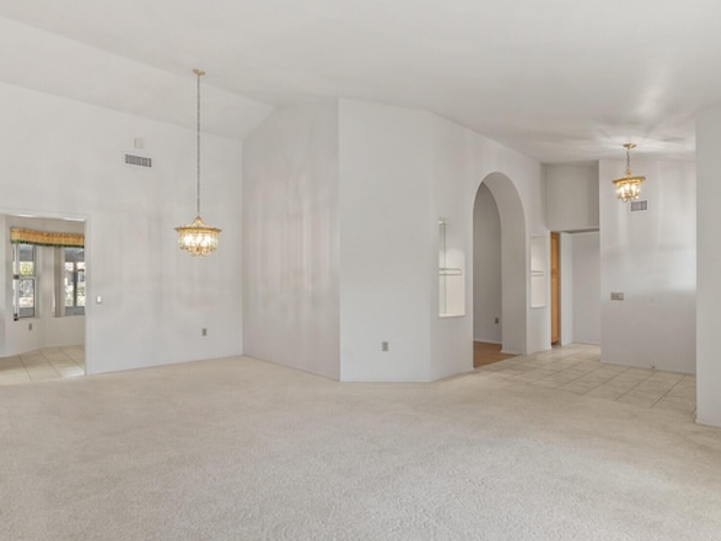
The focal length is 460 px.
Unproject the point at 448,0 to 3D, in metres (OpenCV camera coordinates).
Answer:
(0.63, -1.93, 3.34)

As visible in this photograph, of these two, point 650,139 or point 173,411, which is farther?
point 650,139

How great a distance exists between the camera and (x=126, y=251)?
655cm

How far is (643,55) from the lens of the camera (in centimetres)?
379

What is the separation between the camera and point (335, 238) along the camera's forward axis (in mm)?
5931

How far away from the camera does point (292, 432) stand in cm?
392

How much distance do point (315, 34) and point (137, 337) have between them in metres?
4.90

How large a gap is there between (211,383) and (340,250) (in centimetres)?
232

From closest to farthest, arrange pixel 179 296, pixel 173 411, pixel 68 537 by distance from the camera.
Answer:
pixel 68 537 < pixel 173 411 < pixel 179 296

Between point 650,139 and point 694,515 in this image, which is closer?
point 694,515

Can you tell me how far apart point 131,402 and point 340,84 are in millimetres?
4182

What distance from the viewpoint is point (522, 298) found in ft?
26.2

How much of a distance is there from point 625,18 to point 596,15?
7.8 inches

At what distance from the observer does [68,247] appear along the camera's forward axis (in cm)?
959

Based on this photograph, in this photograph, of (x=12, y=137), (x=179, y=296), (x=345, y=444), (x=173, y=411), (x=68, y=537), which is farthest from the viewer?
(x=179, y=296)

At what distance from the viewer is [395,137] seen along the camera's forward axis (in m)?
5.94

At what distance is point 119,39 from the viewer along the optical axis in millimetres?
4548

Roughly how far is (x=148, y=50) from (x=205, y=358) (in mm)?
4511

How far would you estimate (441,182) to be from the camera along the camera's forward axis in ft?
20.2

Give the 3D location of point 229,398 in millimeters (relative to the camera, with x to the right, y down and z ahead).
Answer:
(-1436, 1402, 5018)

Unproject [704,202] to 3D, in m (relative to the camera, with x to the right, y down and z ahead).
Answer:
(3.21, -0.64, 4.40)

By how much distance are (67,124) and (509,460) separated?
21.4ft

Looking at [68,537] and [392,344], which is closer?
[68,537]
